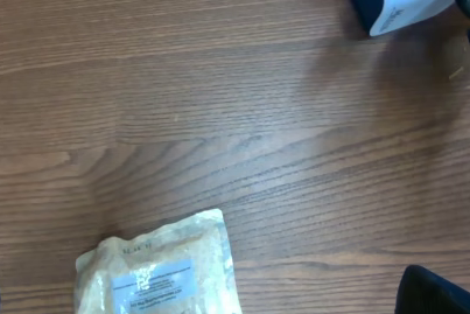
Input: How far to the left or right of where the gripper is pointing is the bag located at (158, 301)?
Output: 0.029 metres left.
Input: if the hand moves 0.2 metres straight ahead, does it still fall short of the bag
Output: No.
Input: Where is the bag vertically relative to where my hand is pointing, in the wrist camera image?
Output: 0.187 metres down.
